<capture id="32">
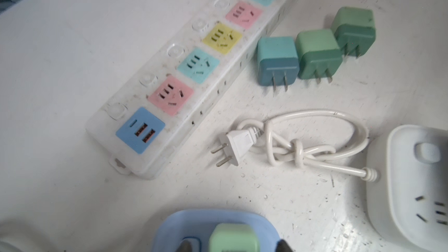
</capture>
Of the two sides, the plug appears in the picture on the right.
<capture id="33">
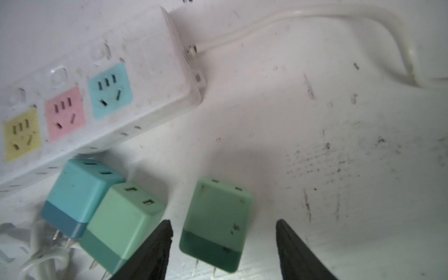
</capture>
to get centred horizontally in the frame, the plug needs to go right.
